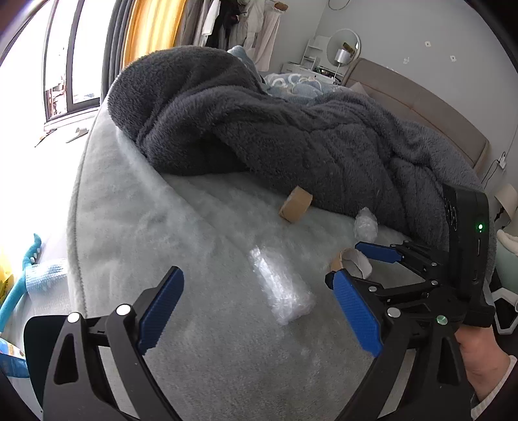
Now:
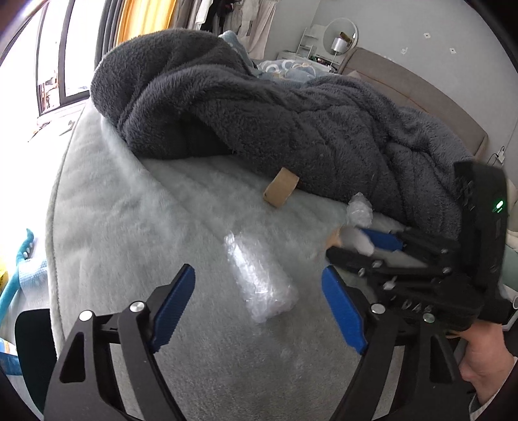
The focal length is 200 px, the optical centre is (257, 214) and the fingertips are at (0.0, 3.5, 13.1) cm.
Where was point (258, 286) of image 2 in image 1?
[284, 293]
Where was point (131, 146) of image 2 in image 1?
[153, 162]
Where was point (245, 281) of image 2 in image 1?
[271, 289]
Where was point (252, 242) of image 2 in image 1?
[275, 255]
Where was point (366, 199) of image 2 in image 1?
[371, 214]
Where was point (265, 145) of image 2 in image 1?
[282, 165]
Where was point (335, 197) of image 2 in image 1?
[343, 212]
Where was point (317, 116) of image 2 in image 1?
[327, 135]
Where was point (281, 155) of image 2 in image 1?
[295, 174]
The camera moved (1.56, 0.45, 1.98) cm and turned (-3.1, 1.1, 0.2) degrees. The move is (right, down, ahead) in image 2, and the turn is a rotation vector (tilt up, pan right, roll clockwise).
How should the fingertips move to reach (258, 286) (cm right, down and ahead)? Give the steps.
In image 1: (284, 293)
Lens distortion: small
Without the rotation = (284, 293) rotated by (3.1, -1.1, -0.2) degrees = (280, 280)
Shift in x = 280 - 258 = 22 px
Pixels from centre = 280 - 257 = 23 px
Depth = (focal length × move right - pixels from centre × move ahead) / shift = (200 × 1.56 - 23 × 1.98) / 22 = (312 - 45.54) / 22 = 266.46 / 22 = 12.1 cm
Right of the camera = (x - centre x) × depth / focal length = (258 - 257) × 12.1 / 200 = 0.1 cm
Down from the camera = (y - centre y) × depth / focal length = (286 - 214) × 12.1 / 200 = 4.4 cm
Offset = (right, down, depth) - fingertips = (0.1, 4.4, 12.1) - (0.0, 3.5, 13.1) = (0.1, 0.9, -1.0) cm
Between the fingers? yes
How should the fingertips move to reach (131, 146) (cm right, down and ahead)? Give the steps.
In image 1: (153, 162)
Lens distortion: too large to triangulate
Estimated depth ≈ 19.7 cm
Right of the camera ≈ -15.2 cm
Down from the camera ≈ -8.3 cm
Offset = (right, down, depth) - fingertips = (-15.2, -8.3, 19.7) - (0.0, 3.5, 13.1) = (-15.2, -11.8, 6.6) cm
Between the fingers? no
